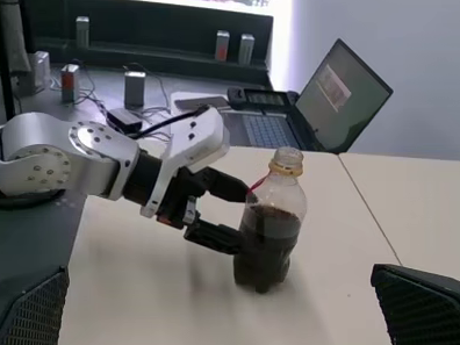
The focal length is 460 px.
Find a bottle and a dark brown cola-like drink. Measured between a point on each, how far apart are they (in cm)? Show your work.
Bottle: pixel (277, 200), depth ≈ 42.8 cm
Dark brown cola-like drink: pixel (268, 229), depth ≈ 43.5 cm
Difference across the image ≈ 2.8 cm
Depth difference = 43.5 - 42.8 = 0.7 cm
Total distance = √(difference across the image² + depth difference²) = √(2.8² + 0.7²) = 2.9 cm
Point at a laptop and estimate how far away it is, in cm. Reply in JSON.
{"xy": [344, 95], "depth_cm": 91.9}
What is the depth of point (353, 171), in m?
0.68
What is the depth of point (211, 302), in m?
0.46
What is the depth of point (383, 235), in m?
0.57
